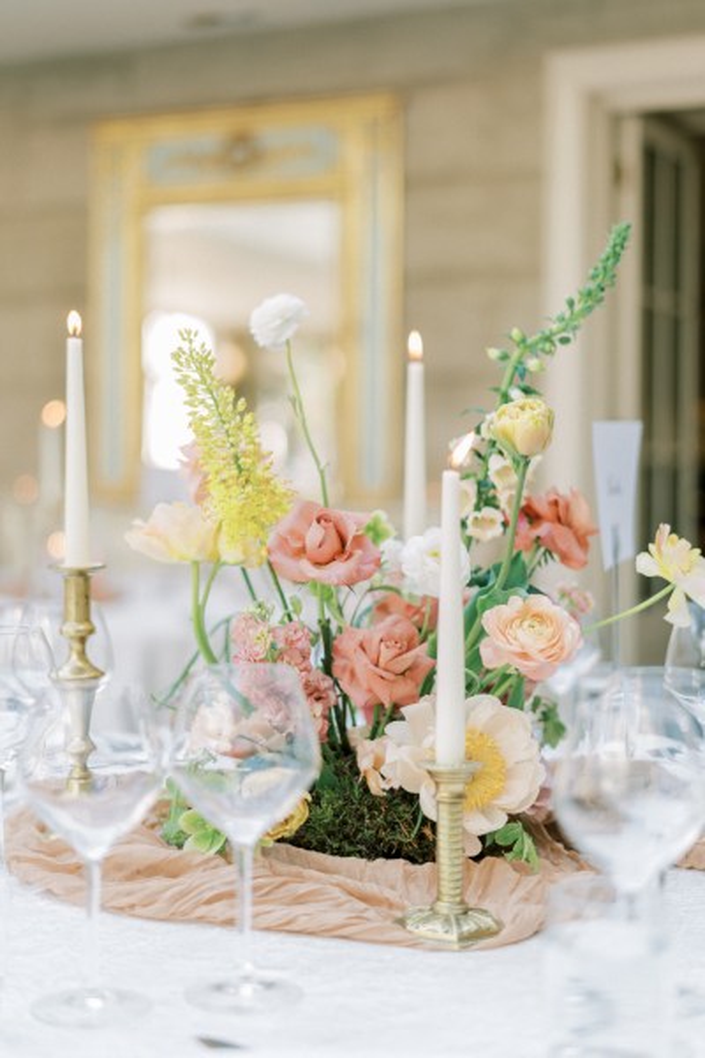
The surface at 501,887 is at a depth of 1.81 metres.
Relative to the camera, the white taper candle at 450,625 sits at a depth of 1.68 metres.
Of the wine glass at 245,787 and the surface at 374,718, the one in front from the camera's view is the wine glass at 245,787.
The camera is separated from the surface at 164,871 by 1.84 metres.
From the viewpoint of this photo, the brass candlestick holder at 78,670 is 1.81 metres away.
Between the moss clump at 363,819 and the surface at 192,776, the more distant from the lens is the moss clump at 363,819.
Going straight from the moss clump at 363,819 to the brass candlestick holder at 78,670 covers 0.26 metres.
